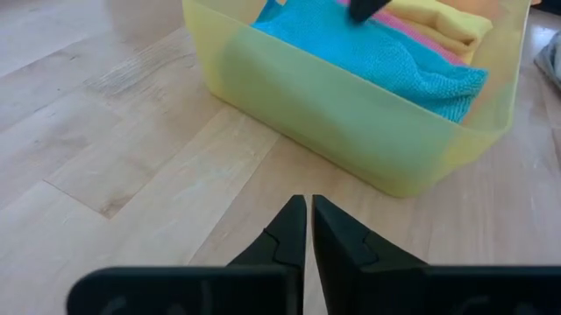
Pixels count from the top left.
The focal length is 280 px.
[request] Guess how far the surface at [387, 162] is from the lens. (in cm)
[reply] 15.1 centimetres
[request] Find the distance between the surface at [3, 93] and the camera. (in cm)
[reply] 18.3 centimetres
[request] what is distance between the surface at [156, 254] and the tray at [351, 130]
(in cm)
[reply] 11.4 centimetres
